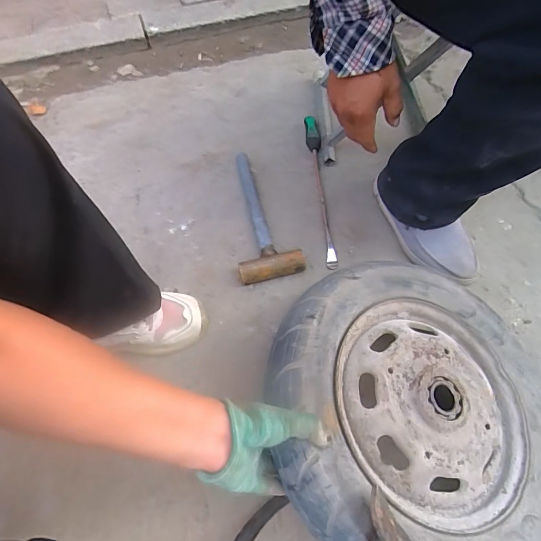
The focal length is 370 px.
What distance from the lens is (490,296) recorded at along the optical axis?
657 millimetres

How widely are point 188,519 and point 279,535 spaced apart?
0.127 m

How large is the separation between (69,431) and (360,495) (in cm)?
28.0

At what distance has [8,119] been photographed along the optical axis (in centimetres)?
24.5

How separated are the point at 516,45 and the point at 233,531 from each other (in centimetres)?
65.7

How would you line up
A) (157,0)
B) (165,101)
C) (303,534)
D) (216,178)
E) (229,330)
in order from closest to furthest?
(303,534) < (229,330) < (216,178) < (165,101) < (157,0)

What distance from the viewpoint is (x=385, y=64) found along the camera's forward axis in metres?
0.442

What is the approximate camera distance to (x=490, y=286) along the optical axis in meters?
0.666

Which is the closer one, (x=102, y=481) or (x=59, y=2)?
(x=102, y=481)

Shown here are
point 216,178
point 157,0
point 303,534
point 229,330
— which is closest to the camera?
point 303,534

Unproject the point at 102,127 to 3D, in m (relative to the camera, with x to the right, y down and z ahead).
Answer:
(-0.390, -0.331, 0.866)

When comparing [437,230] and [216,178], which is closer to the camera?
[437,230]

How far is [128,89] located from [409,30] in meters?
0.764

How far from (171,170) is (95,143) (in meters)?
0.194

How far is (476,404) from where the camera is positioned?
0.464 m

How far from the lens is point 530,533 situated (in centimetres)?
40.7

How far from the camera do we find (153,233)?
73.1cm

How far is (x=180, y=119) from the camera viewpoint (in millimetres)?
874

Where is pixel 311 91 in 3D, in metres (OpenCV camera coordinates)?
(0.098, -0.424, 0.887)

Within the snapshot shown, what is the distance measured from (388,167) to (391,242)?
5.35 inches

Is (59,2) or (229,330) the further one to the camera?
(59,2)

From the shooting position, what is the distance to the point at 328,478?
14.55 inches

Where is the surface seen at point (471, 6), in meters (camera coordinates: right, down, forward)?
(0.231, -0.303, 0.429)
